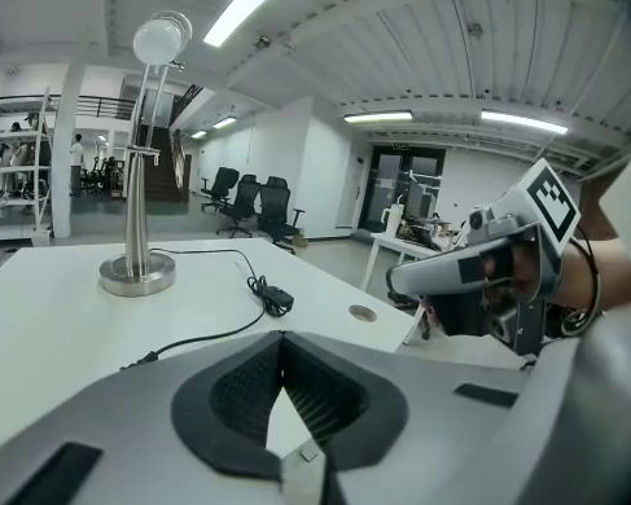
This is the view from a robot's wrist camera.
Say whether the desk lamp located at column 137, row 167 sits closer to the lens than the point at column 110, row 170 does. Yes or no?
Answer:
Yes.
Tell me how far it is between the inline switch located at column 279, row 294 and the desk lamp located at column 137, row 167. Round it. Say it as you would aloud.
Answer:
One foot.
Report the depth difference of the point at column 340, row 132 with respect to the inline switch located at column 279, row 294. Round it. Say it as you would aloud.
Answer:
Eleven feet.
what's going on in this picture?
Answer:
a gripper with dark ribbed fingers is held over a white table with a metal lamp and a black cord, in a big open workspace with office chairs and another handheld device off to the right.
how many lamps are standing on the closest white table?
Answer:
just one
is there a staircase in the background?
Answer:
yes, there is
